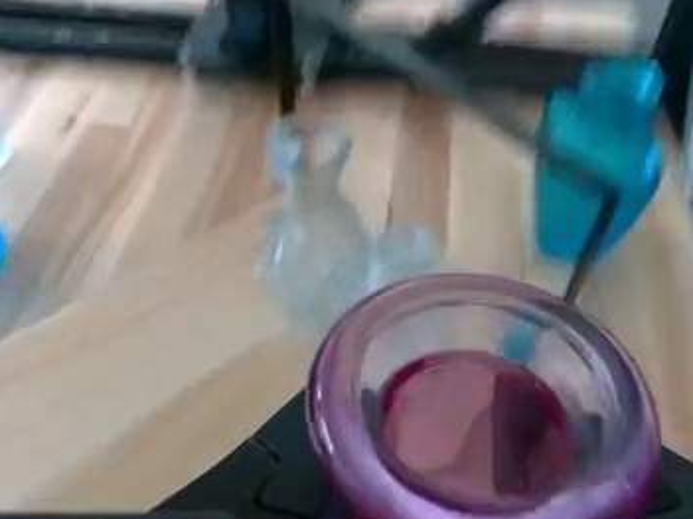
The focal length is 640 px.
1. How much extra distance from the camera does point (68, 135) have compared with point (265, 446)? No need to be exact.
roughly 46 centimetres
2. How much extra distance from the camera does point (597, 154) have compared with the pink vase @ (480, 409)? No need to be exact.
roughly 29 centimetres
3. How much extra distance from the camera does point (93, 81) have compared with point (532, 229)? No need to be exact.
roughly 12 centimetres
4. In this picture, how far from the camera is point (538, 40)? No need to be exact.
roughly 59 centimetres
